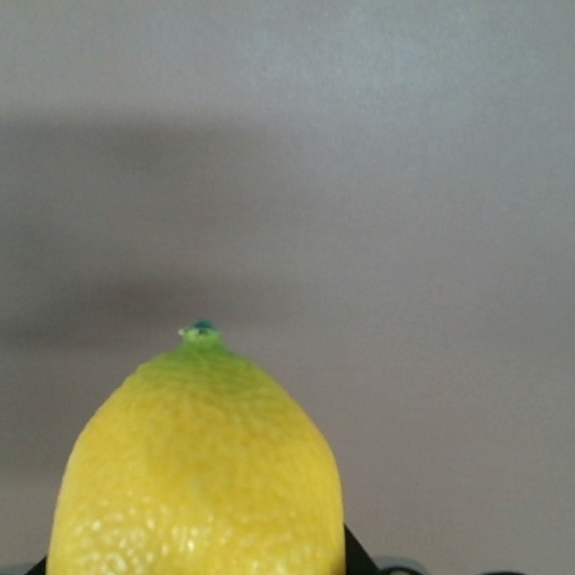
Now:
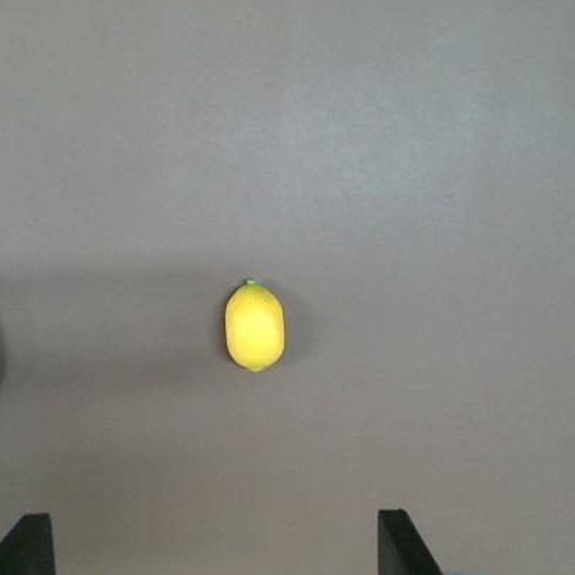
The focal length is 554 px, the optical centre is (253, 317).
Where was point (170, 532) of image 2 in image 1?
out of view
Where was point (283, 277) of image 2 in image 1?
[317, 299]
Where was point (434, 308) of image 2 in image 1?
[528, 356]
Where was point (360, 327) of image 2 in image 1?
[419, 374]
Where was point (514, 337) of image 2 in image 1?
out of view
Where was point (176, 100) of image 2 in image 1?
[169, 9]
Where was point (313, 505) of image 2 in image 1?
out of view
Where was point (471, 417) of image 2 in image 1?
[550, 495]
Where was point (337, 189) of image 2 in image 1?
[414, 174]
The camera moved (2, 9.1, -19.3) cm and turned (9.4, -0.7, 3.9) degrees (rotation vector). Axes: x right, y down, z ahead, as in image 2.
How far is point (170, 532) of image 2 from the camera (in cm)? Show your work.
Match in image 1: out of view, so can't triangulate
Depth ≈ 65.0 cm
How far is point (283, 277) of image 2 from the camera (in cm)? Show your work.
Match in image 1: (317, 299)
Lens distortion: small
With the camera's turn undone = (317, 299) rotated by (-9.4, 0.7, -3.9) degrees = (326, 386)
Disparity in y = 386 - 277 = 109 px
Pixels from centre = 386 - 317 = 69 px
Depth = (focal length · move down - pixels from centre · move ahead) / disparity = (554 · 9.1 - 69 · (-19.3)) / 109 = (5041.4 - (-1331.7)) / 109 = 6373.1 / 109 = 58.5 cm
